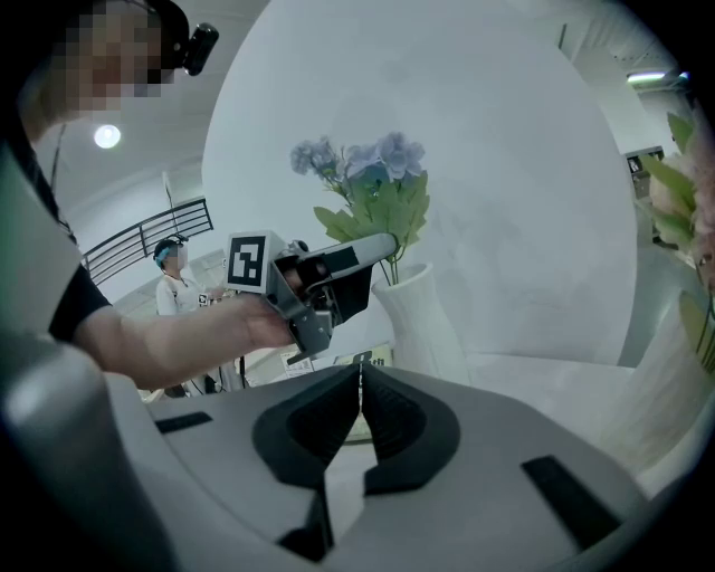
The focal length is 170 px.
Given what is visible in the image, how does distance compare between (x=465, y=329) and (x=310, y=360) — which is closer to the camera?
(x=465, y=329)

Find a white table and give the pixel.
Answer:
[559, 385]

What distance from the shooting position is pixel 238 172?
78.4 cm

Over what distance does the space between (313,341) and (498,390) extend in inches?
11.92

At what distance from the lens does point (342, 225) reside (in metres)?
0.19

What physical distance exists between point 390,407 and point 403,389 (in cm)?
1.3

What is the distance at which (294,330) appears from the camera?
0.18 metres

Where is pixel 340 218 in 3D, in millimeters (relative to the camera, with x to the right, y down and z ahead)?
(-22, -71, 186)

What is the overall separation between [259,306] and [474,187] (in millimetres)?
322

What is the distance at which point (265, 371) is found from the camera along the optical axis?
85.8cm

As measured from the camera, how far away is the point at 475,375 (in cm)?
24.9

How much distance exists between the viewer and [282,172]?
1.614 feet

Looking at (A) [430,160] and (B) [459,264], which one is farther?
(B) [459,264]

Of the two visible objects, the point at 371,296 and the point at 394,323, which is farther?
the point at 371,296

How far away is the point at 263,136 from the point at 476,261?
0.82 meters

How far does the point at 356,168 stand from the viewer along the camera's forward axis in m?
0.15

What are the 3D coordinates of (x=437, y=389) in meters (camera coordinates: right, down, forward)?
(0.035, 0.049, 0.063)

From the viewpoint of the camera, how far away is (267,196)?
633 millimetres
